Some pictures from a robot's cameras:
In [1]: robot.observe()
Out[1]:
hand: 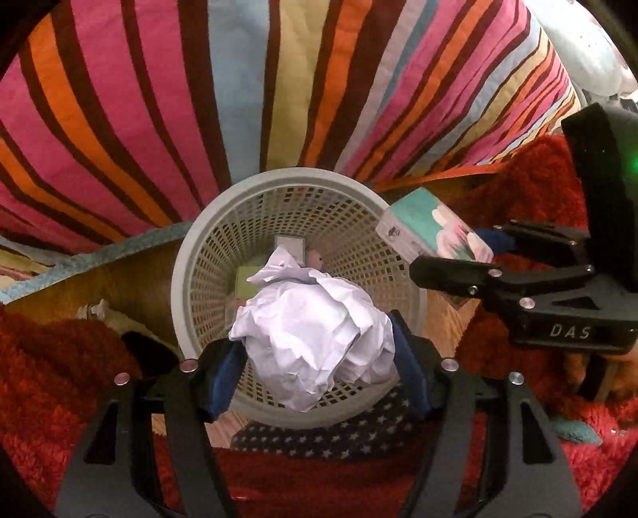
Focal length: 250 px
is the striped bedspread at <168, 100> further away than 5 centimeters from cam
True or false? True
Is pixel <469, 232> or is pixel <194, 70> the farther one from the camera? pixel <469, 232>
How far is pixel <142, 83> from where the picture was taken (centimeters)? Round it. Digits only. 8
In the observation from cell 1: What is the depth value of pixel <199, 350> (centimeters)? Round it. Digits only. 17
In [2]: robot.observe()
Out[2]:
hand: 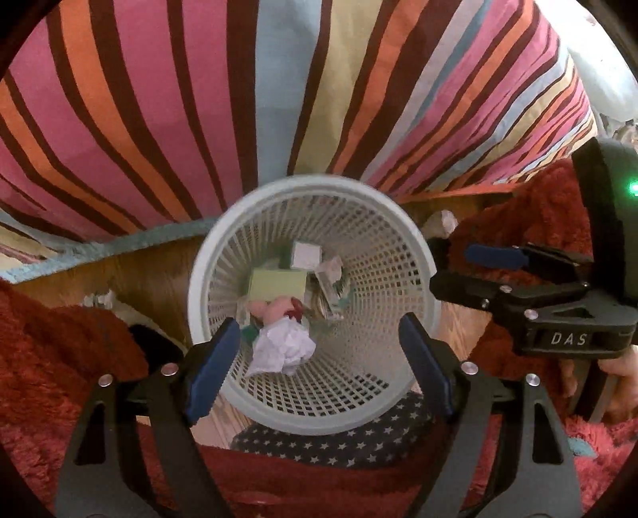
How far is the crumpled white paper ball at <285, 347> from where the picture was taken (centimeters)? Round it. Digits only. 24
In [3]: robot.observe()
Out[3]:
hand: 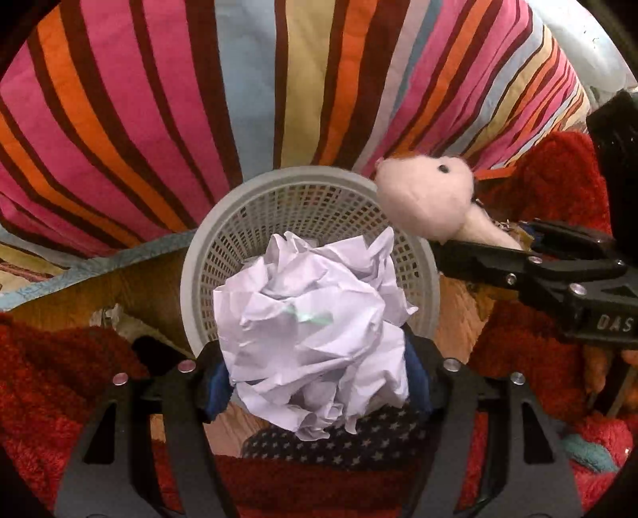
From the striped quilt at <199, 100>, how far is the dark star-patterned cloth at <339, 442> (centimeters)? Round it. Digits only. 29
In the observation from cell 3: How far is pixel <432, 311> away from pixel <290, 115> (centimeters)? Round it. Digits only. 23
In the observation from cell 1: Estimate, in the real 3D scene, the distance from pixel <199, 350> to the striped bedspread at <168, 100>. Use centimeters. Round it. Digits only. 18
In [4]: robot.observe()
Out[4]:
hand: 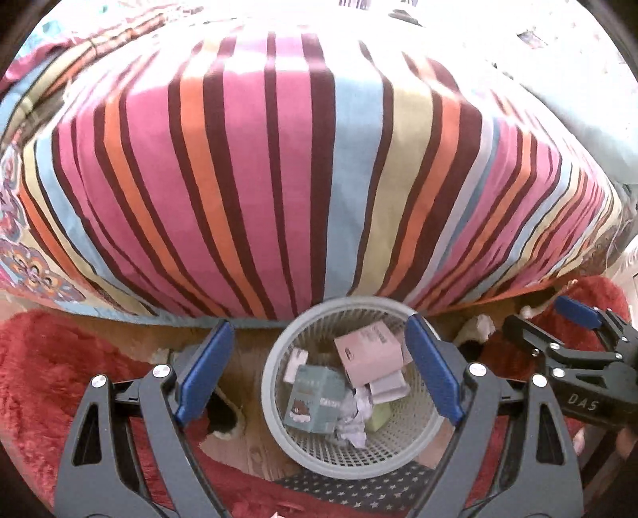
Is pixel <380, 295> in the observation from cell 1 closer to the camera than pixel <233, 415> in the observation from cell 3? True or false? True
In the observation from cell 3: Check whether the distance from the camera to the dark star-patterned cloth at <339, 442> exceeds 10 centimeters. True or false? True
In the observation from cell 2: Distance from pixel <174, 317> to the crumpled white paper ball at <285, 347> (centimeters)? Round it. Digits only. 24
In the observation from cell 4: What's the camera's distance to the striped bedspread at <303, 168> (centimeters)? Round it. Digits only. 15
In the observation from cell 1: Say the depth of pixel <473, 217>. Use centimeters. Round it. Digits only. 30
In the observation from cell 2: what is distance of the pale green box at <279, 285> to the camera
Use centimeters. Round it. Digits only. 33
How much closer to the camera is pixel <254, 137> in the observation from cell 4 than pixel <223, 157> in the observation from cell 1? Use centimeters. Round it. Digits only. 4
